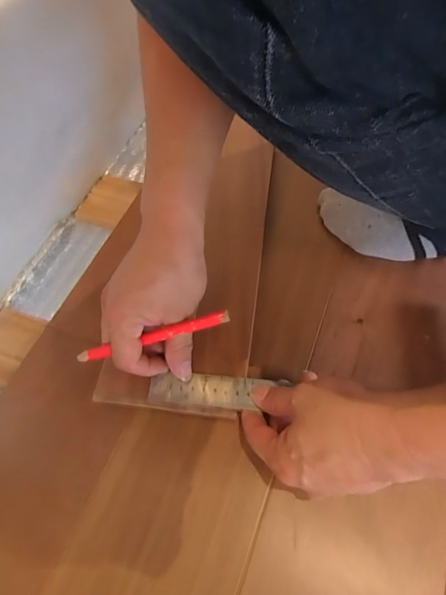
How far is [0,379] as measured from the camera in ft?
1.389

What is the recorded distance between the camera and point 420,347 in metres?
0.374

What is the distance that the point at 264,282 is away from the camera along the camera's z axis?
42.3cm

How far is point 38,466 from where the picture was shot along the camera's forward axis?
0.347 metres

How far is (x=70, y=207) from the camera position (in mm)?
527

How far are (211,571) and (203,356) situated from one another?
165mm

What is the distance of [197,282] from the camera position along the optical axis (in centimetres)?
32.3

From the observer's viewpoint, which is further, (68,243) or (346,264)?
(68,243)

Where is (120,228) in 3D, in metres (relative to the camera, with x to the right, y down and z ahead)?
(-0.125, -0.084, 0.481)

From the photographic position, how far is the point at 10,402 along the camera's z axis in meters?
0.377

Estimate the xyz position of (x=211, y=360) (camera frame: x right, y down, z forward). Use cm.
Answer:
(-1.0, 5.8, 36.1)

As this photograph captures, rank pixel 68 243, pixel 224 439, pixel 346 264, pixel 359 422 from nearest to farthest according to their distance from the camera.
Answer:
pixel 359 422 → pixel 224 439 → pixel 346 264 → pixel 68 243

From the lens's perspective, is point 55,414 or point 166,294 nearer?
point 166,294

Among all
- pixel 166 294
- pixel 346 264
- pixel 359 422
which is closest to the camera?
pixel 359 422

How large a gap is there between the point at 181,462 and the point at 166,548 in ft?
0.204

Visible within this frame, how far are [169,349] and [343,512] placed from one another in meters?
0.190

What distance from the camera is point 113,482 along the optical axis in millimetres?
332

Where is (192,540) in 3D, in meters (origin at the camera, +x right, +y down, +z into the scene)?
(-0.024, 0.189, 0.306)

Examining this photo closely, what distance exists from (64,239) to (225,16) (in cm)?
46.5

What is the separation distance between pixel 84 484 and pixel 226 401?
141 mm

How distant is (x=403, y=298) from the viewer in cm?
40.3

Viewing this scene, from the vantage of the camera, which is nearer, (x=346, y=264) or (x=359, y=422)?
(x=359, y=422)

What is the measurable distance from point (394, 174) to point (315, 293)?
259 millimetres
